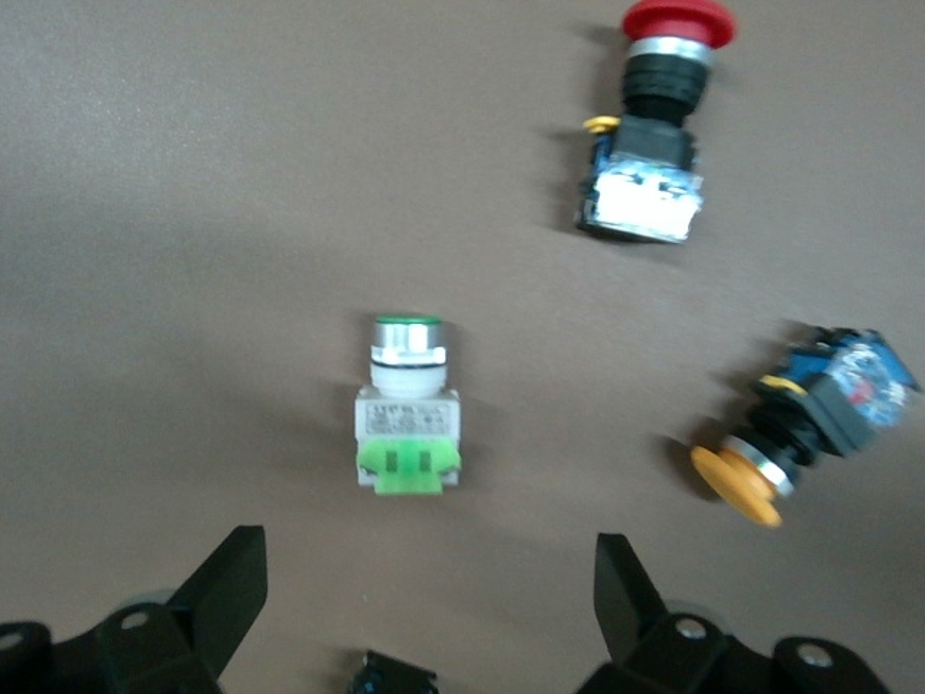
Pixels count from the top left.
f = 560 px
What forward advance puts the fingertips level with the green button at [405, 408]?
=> approximately 3.5 centimetres
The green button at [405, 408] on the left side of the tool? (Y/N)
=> Y
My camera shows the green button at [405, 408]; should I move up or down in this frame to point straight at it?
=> up
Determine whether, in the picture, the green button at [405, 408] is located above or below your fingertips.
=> above
